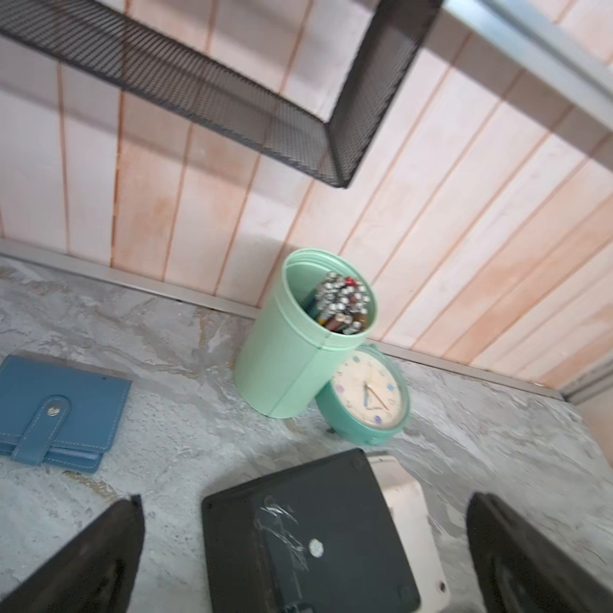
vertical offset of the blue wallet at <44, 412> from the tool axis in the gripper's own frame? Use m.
down 0.110 m
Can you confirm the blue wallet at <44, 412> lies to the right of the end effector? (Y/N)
N
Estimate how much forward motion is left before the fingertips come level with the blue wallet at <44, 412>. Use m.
0.159 m
